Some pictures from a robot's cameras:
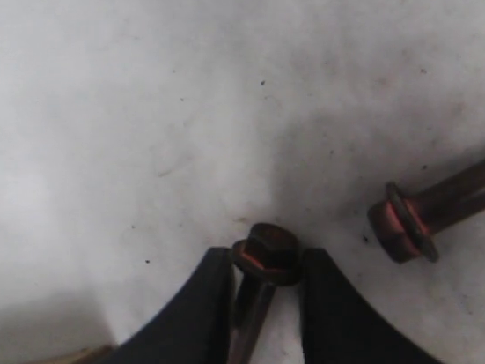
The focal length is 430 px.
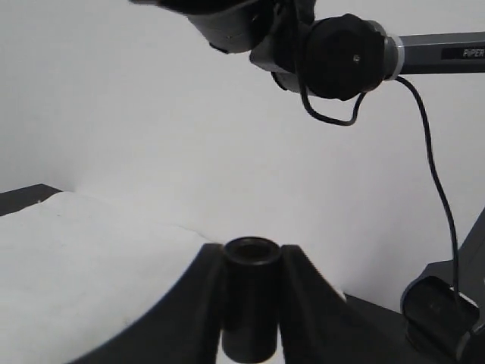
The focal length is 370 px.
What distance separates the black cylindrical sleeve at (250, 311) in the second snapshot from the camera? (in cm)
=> 10.5 cm or so.
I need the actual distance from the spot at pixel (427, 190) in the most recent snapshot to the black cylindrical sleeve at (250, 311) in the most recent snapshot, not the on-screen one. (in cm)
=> Straight line: 64.6 cm.
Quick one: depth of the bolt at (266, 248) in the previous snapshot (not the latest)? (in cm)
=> Roughly 11.7 cm from the viewpoint.
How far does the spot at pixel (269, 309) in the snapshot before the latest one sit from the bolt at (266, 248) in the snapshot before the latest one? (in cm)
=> It comes to 2.9 cm.
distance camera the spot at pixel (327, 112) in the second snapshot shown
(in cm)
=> Roughly 66.6 cm.
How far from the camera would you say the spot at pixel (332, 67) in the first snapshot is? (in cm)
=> Roughly 11.8 cm.
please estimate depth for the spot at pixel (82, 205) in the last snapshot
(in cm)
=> Roughly 75.9 cm from the viewpoint.
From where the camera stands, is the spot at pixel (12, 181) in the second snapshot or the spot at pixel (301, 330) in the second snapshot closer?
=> The spot at pixel (301, 330) in the second snapshot is nearer the lens.
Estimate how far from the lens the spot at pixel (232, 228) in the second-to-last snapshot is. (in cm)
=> Approximately 13.7 cm.
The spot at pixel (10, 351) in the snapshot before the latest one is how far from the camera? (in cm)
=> Somewhere near 18.4 cm.
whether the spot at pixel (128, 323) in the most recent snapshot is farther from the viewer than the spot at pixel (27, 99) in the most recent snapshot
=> No
